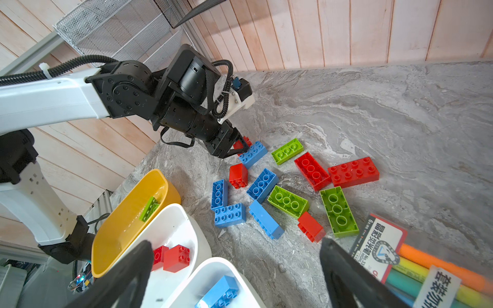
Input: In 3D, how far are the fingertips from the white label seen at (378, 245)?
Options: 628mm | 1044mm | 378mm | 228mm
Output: 228mm
